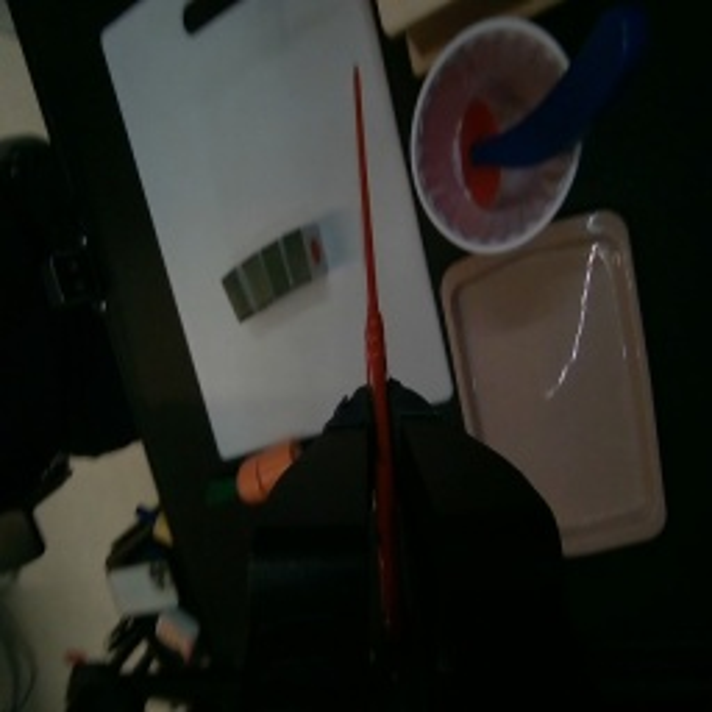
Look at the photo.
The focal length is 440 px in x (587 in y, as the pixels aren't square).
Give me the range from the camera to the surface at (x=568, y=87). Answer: 0.23 m from the camera.
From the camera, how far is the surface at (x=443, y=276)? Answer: Somewhere near 0.40 m.
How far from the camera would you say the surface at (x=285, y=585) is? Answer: Looks like 0.07 m.
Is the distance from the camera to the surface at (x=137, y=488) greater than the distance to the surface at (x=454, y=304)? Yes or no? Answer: yes
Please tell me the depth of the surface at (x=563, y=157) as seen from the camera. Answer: Around 0.27 m.
